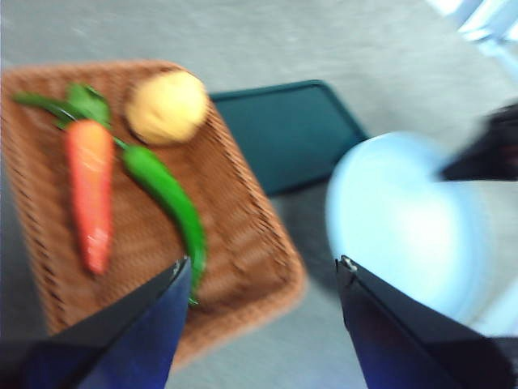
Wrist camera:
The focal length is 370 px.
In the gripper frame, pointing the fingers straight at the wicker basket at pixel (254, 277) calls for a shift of 0.011 metres left and 0.130 metres down.
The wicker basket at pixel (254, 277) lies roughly 0.240 metres from the fingertips.
